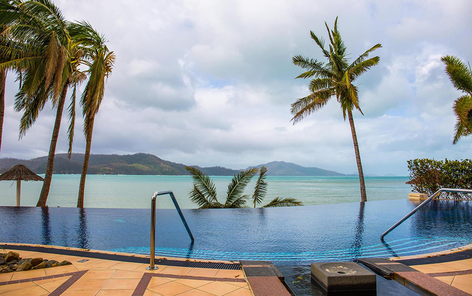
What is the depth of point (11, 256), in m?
3.412
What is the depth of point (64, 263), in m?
3.344
